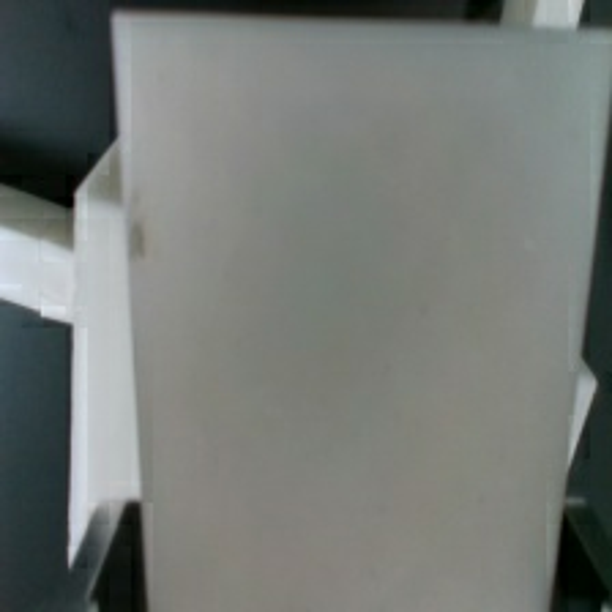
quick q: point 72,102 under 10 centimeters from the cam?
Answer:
no
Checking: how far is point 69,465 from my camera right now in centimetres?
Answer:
Its depth is about 25.6 centimeters.
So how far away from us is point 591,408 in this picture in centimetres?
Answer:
It's about 27.1 centimeters away.
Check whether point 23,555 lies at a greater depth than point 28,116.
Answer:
yes
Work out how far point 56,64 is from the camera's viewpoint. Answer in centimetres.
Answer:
It's 20.8 centimeters away.
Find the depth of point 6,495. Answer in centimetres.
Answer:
The camera is 25.7 centimeters from point 6,495.
